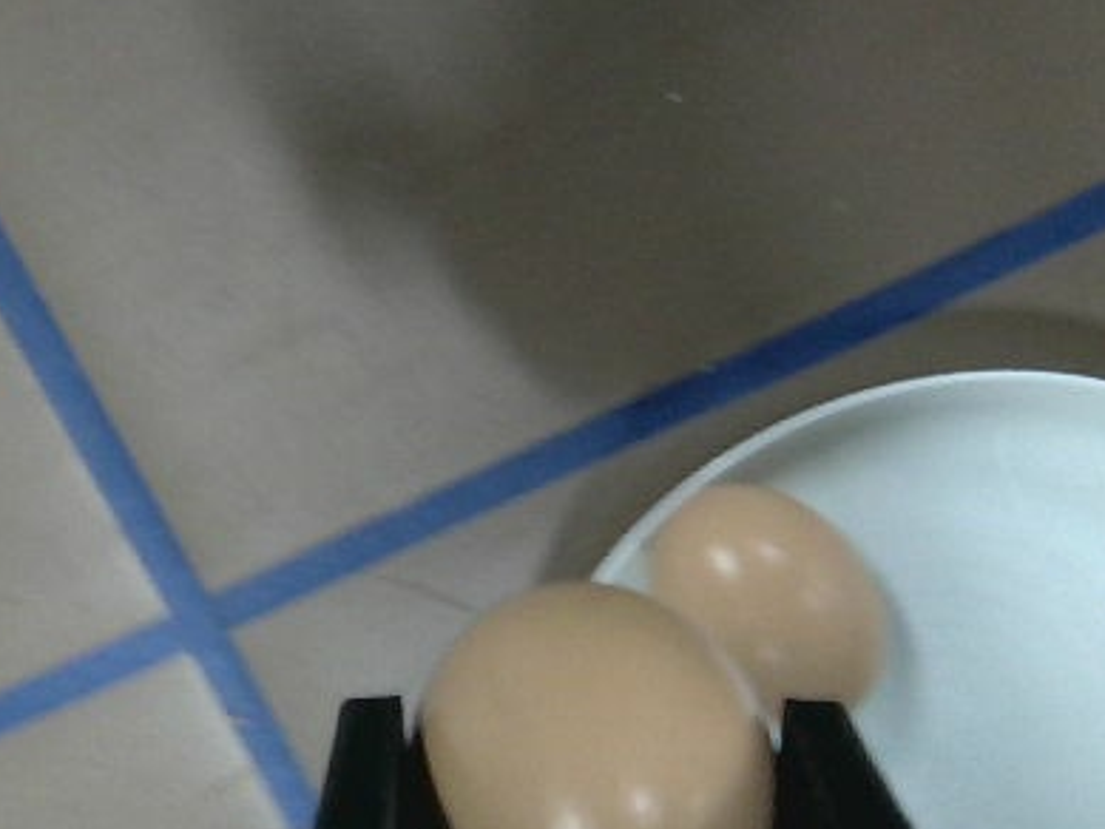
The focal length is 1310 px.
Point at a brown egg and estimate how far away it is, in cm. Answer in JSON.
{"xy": [597, 748], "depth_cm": 13.1}
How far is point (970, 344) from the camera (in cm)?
27.4
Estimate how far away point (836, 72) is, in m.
0.261
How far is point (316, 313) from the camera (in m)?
0.273
